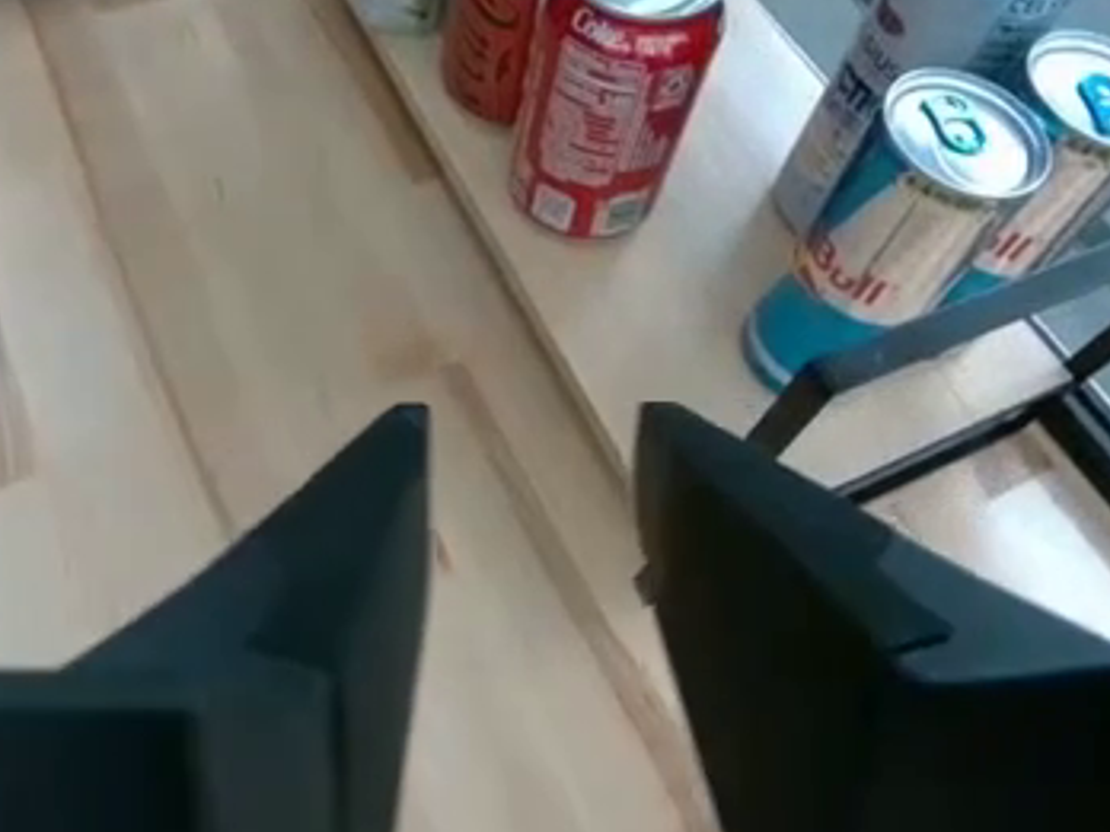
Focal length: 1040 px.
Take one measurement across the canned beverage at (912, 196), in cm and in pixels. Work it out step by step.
Actual span ≈ 13.7 cm
Edges: (756, 373), (1006, 92)
Span in the image = √((1006 − 756)² + (373 − 92)²) = 376 px
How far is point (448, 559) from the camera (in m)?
0.404
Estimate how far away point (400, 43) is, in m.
0.501
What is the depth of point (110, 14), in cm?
55.4
